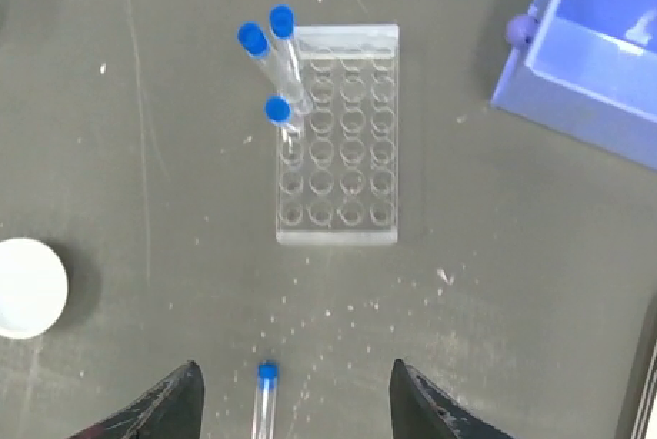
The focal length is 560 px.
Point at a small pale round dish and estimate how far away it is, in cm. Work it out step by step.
Position in the image: (20, 275)
Edges: (12, 239), (28, 337)
Span in the image = √((28 − 12)² + (337 − 239)²) = 99 px
True span ≈ 6.6 cm
Distance = focal length × true span / span in the image = 560 × 6.6 / 99 = 37.3 cm
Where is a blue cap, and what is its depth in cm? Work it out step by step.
Position in the image: (252, 39)
Edges: (241, 27), (266, 52)
Span in the image = √((266 − 241)² + (52 − 27)²) = 35 px
True span ≈ 1.8 cm
Distance = focal length × true span / span in the image = 560 × 1.8 / 35 = 28.8 cm
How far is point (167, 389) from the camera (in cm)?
12.0
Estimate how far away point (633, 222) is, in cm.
37.2
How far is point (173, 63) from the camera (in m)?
0.384
